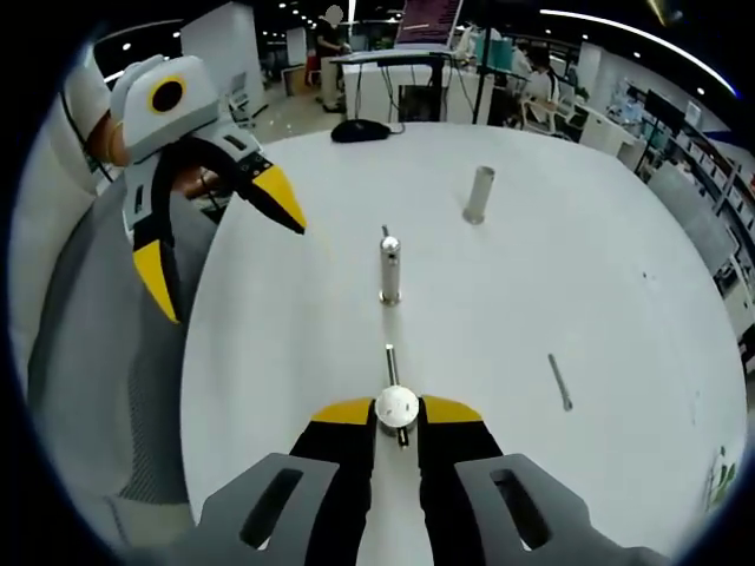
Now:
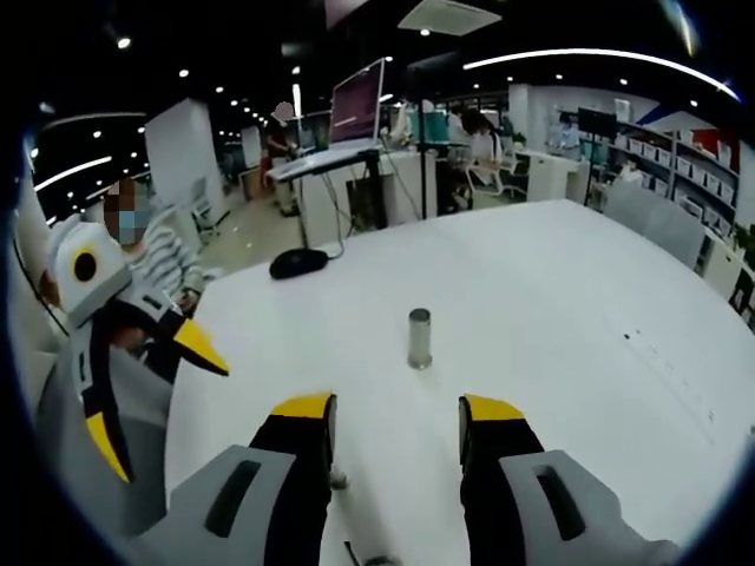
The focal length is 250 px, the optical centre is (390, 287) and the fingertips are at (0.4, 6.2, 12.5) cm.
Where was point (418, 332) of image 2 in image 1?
[481, 185]
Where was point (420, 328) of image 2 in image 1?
[484, 181]
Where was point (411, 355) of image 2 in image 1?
[466, 209]
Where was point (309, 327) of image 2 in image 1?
[372, 179]
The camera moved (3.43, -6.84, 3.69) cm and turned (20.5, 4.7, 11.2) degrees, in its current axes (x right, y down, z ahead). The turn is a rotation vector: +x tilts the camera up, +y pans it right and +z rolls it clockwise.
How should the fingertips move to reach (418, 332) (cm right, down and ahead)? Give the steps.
Match in image 1: (481, 185)
Lens distortion: too large to triangulate
Depth: about 21.6 cm
Right of the camera = (x - centre x) * depth / focal length = (418 - 390) * 21.6 / 250 = 2.4 cm
Down from the camera = (y - centre y) * depth / focal length = (332 - 287) * 21.6 / 250 = 3.9 cm
From the fingertips = (right, down, depth) - fingertips = (2.4, 3.9, 21.6) - (0.4, 6.2, 12.5) = (2.0, -2.3, 9.1) cm
Between the fingers? no
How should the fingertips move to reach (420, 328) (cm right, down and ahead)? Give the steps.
Match in image 1: (484, 181)
Lens distortion: too large to triangulate
Depth: about 21.2 cm
Right of the camera = (x - centre x) * depth / focal length = (420 - 390) * 21.2 / 250 = 2.5 cm
Down from the camera = (y - centre y) * depth / focal length = (328 - 287) * 21.2 / 250 = 3.5 cm
From the fingertips = (right, down, depth) - fingertips = (2.5, 3.5, 21.2) - (0.4, 6.2, 12.5) = (2.1, -2.7, 8.7) cm
Between the fingers? no
